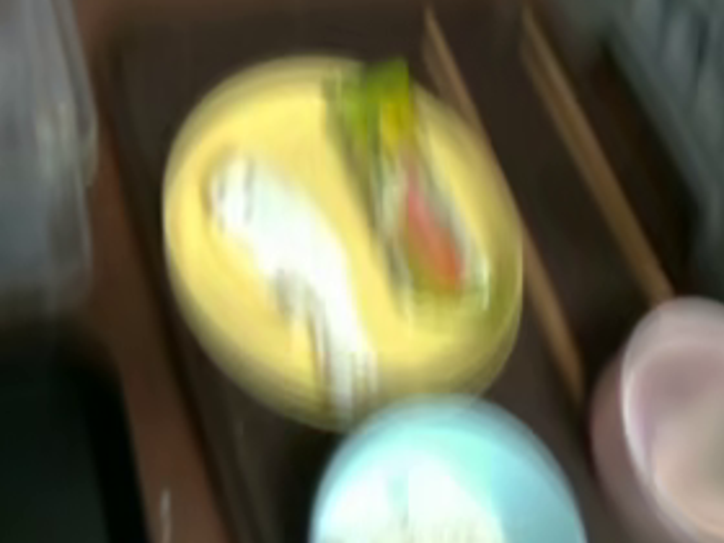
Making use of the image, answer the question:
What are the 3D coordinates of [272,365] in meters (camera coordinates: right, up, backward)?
(-0.040, -0.042, -0.381)

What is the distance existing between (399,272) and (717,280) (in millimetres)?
210

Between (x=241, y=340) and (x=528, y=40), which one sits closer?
(x=241, y=340)

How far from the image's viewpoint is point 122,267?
38.3 centimetres

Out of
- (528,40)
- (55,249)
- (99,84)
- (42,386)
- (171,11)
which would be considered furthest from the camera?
(528,40)

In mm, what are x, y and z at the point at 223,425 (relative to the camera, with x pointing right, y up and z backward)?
(-60, -67, -369)

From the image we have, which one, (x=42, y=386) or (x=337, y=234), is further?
(x=337, y=234)

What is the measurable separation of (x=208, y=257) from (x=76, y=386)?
8.3 cm

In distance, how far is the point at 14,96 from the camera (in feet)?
1.277

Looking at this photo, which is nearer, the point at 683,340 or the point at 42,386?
the point at 42,386

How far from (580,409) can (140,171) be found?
25.2cm

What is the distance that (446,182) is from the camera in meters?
0.461

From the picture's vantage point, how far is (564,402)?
17.12 inches

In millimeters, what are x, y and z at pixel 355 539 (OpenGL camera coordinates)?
(-3, -113, -360)

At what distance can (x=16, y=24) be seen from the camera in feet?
1.202

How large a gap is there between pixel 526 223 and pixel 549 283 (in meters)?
0.037

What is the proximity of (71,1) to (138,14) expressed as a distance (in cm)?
3.4

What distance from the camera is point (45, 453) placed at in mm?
339

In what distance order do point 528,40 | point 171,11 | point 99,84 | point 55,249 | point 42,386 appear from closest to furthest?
1. point 42,386
2. point 55,249
3. point 99,84
4. point 171,11
5. point 528,40

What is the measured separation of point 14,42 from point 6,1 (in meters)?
0.026

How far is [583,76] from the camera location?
544mm

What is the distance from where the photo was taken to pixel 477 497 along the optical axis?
389 mm

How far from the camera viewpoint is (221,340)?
37.7cm
